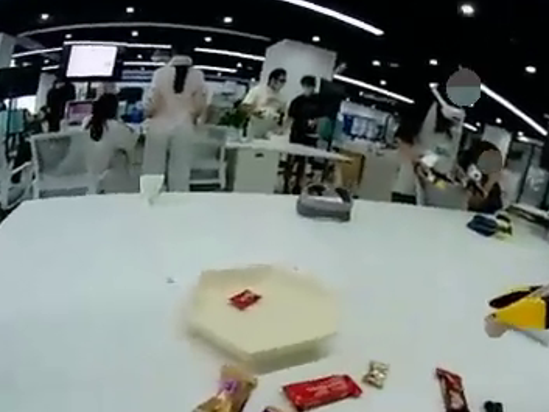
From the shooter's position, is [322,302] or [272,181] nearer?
[322,302]

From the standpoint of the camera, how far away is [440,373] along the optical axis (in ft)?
1.11

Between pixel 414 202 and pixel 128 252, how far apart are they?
1.41 metres

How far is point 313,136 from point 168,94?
2.23 meters

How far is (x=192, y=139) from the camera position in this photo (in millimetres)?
2443

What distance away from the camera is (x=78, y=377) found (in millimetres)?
286

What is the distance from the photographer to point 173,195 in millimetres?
1031

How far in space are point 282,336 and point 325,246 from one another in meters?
0.38

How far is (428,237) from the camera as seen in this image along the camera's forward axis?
3.156 ft

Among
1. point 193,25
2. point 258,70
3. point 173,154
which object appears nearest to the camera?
point 173,154

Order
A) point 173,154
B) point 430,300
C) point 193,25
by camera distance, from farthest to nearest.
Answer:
point 193,25 → point 173,154 → point 430,300

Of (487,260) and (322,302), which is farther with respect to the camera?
(487,260)

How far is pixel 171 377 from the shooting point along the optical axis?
31.5cm

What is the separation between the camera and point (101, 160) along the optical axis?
7.590 ft

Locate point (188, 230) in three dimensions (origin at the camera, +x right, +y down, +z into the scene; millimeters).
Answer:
(-199, 50, 745)

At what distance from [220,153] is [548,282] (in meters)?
2.62

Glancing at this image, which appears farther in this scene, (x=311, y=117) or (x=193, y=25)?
(x=193, y=25)

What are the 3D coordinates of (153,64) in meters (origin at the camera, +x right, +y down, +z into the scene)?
(-2.458, -2.817, 5.740)

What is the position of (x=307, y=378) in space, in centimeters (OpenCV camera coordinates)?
(3.1, 19.3, 33.5)

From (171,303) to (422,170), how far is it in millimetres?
1406

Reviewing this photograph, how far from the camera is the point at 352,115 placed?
5.70m

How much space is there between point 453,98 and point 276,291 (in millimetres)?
1560

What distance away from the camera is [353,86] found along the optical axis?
19.037 feet
